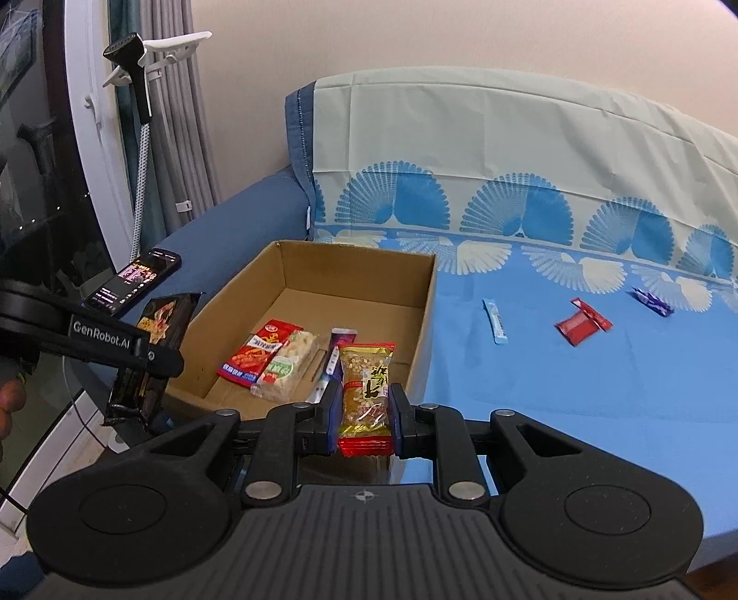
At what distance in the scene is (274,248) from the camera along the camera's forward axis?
583mm

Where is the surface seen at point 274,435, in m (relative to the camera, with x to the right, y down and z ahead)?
(-0.022, 0.031, 0.079)

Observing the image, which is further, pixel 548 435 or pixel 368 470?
pixel 368 470

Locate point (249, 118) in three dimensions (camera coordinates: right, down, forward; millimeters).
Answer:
(-382, -625, 966)

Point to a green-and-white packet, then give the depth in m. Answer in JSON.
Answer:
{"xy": [288, 365], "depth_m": 0.450}

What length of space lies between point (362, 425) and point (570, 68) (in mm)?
981

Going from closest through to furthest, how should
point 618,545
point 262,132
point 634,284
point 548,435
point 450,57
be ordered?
1. point 618,545
2. point 548,435
3. point 634,284
4. point 450,57
5. point 262,132

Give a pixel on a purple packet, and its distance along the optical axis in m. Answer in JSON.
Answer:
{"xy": [651, 300], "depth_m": 0.565}

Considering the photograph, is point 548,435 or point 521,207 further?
point 521,207

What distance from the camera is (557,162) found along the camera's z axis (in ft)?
2.135

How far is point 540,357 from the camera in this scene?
1.657ft

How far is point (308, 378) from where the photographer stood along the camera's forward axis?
0.461 meters

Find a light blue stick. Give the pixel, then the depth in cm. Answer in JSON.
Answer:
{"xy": [496, 321], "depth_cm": 58.1}

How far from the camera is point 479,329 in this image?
57.2 centimetres

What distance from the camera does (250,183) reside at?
3.640 feet

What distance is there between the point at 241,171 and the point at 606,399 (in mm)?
1218

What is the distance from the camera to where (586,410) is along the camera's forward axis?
0.411m

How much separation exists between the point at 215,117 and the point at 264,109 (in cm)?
21.0

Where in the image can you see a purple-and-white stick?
(332,360)

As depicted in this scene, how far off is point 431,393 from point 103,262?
1298 mm

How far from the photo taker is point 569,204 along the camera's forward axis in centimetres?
68.3

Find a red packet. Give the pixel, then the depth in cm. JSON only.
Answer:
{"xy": [581, 323], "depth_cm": 54.9}
